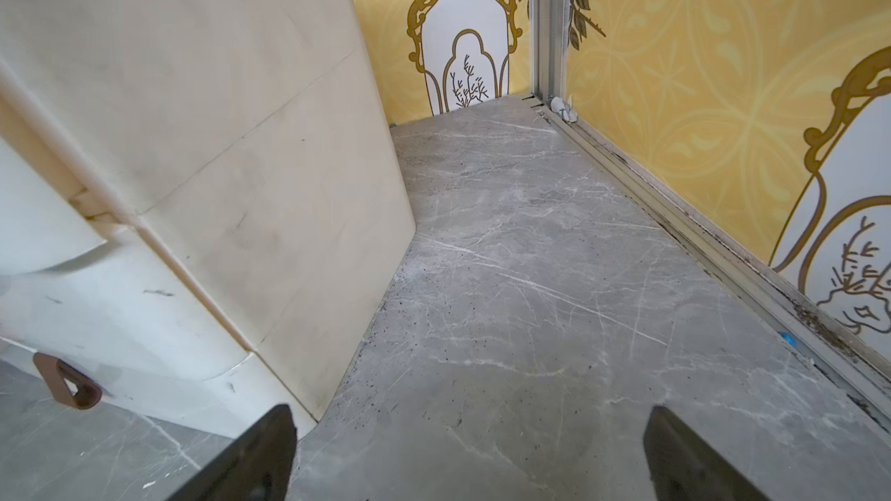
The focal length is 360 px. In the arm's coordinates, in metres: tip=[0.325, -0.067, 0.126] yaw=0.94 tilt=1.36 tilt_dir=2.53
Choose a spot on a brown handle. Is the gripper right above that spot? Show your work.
Brown handle: pixel (58, 372)
Spot straight below the gripper: below the picture
Offset right in the picture ≈ -0.224 m
Offset up in the picture ≈ 0.059 m
Picture right, in the arm's axes = (cos(yaw), sin(yaw)) = (cos(0.94), sin(0.94)) = (0.590, 0.808)
Picture up, in the arm's axes = (-sin(yaw), cos(yaw)) = (-0.808, 0.590)
Move = offset right × picture right + offset up × picture up = -0.224 × (0.590, 0.808) + 0.059 × (-0.808, 0.590) = (-0.180, -0.146) m
New position = tip + move = (0.325, -0.067) + (-0.180, -0.146) = (0.145, -0.213) m
Length of the move = √((-0.180)² + (-0.146)²) = 0.232 m
Lined up (within 0.02 m)? 0.232 ≥ 0.02, so no
